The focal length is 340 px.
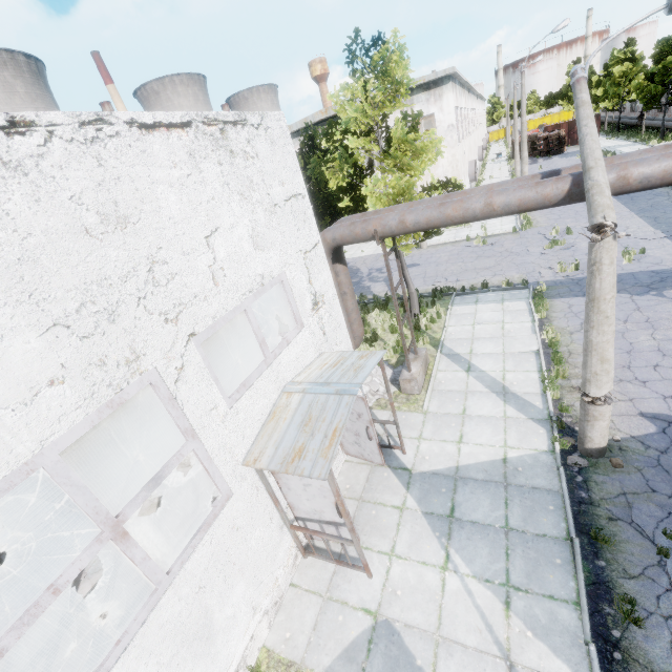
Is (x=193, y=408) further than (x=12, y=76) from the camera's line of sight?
No

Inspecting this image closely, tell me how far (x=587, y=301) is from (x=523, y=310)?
7346 mm

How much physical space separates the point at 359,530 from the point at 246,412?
12.3ft

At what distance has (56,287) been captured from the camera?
337 cm

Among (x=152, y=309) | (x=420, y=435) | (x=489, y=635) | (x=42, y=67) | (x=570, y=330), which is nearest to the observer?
(x=152, y=309)

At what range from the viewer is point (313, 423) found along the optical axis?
5.63 metres

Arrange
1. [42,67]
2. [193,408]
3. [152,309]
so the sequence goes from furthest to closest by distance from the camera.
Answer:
1. [42,67]
2. [193,408]
3. [152,309]

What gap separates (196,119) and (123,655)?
695 cm

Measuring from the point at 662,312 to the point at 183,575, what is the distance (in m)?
14.3

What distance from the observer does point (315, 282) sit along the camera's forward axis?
7.92 m

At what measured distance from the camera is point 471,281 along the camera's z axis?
54.1 feet

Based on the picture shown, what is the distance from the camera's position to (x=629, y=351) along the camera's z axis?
31.2 ft

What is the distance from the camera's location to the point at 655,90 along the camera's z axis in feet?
102

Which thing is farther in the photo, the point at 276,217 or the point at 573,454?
the point at 573,454

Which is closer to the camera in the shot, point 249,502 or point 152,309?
point 152,309

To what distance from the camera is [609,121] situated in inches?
2031

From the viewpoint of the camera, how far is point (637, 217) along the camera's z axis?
17.8 meters

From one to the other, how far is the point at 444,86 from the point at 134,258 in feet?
89.9

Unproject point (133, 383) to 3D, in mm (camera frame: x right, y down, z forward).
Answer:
(-2437, 576, 4051)

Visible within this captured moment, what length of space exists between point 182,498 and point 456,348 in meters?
9.77

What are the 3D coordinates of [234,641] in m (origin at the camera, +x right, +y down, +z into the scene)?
(-1.58, 4.76, 5.25)

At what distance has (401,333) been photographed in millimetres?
9805

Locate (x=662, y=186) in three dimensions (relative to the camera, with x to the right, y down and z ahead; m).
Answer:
(5.84, -2.68, 6.02)
